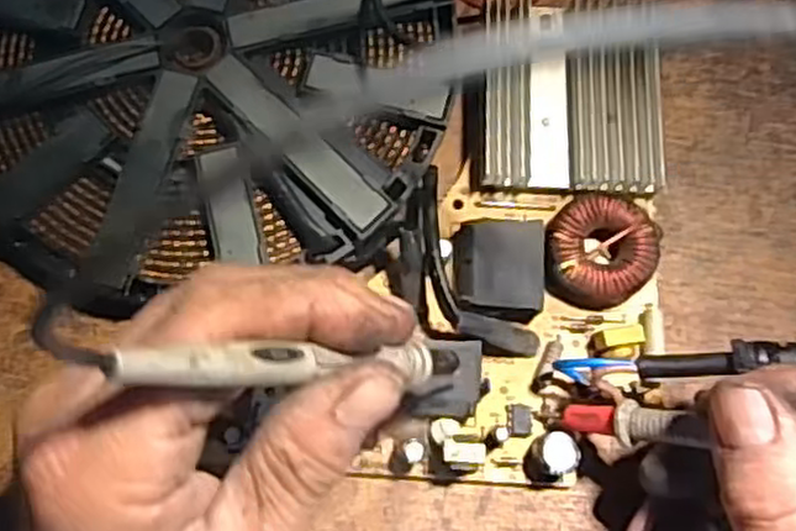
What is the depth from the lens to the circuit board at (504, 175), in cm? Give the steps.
Edge pixels: (581, 45), (497, 485)
Actual span parallel to the image plane: about 14.9 cm
Span in the image = sqrt((581 - 497)^2 + (485 - 45)^2) = 448 px
Focal length: about 820 px
Depth = focal length * actual span / span in the image = 820 * 14.9 / 448 = 27.3 cm
